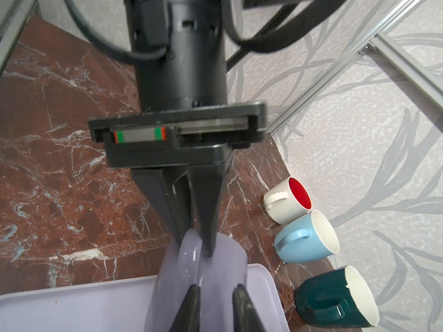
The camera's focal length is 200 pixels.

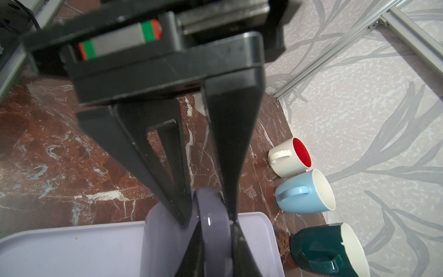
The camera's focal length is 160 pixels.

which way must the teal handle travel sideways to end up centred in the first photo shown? Left
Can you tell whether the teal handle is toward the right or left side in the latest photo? Right
